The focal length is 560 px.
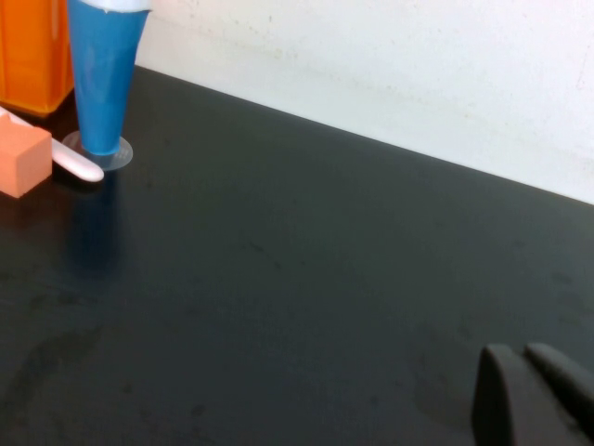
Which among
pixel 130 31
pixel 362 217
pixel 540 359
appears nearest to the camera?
pixel 540 359

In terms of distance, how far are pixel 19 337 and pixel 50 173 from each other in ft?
0.49

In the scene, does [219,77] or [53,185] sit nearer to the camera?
[53,185]

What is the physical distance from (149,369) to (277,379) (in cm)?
7.8

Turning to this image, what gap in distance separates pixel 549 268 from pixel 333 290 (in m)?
0.23

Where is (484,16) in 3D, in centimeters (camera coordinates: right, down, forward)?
(17.1, -19.8, 51.5)

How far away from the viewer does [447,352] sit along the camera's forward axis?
40.8 cm

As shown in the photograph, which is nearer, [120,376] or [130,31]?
[120,376]

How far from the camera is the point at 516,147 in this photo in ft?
1.96

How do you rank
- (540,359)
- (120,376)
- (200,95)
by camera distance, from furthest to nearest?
(200,95)
(120,376)
(540,359)

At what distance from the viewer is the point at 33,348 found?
319 mm

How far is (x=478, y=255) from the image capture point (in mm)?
502

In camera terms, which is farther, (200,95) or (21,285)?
(200,95)

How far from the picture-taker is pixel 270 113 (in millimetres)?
574

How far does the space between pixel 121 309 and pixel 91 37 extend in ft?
0.59

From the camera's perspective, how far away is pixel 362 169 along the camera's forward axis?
549mm

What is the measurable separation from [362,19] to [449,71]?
0.327ft

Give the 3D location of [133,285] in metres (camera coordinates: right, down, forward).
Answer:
(-0.106, 0.033, 0.370)

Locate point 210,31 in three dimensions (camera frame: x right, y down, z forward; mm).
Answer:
(-83, -199, 553)

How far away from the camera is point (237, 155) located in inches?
19.97

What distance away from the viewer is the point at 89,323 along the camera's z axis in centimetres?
34.1

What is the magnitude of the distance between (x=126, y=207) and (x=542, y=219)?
0.41 meters

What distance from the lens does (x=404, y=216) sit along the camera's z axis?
51.2 centimetres
